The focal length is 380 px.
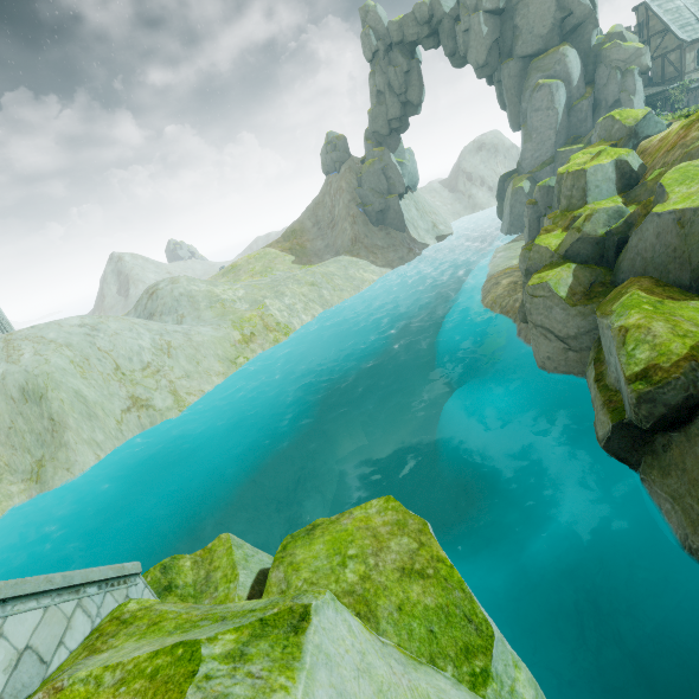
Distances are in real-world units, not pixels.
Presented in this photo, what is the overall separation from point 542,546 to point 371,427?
1807 cm

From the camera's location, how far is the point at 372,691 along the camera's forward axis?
387 centimetres

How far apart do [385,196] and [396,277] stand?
1266 centimetres

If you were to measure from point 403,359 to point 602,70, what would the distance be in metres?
37.0

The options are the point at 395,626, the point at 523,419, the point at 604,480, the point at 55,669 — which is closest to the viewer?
the point at 55,669

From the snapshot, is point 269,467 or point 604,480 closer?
point 604,480

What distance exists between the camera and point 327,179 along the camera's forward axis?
58862mm

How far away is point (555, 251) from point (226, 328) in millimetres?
26496

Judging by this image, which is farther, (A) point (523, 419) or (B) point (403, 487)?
(B) point (403, 487)

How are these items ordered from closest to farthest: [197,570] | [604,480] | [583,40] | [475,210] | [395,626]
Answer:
[395,626]
[197,570]
[604,480]
[583,40]
[475,210]

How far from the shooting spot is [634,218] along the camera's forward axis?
15.2 meters

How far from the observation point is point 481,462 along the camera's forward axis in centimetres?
1862

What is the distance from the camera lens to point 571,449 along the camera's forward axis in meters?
14.7

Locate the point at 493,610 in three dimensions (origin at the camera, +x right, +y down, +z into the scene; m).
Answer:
(4.22, 7.70, 11.22)

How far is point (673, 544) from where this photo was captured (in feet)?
33.5

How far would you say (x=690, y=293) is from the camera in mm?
11997

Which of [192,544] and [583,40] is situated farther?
[583,40]

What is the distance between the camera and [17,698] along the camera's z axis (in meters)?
3.58

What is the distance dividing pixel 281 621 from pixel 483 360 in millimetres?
22911

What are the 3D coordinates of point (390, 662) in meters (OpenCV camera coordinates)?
(0.47, 3.68, 4.43)

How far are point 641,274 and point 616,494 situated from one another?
25.6 ft

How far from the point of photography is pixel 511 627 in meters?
10.7

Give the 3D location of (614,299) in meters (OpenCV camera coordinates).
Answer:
(9.01, -1.71, 13.16)
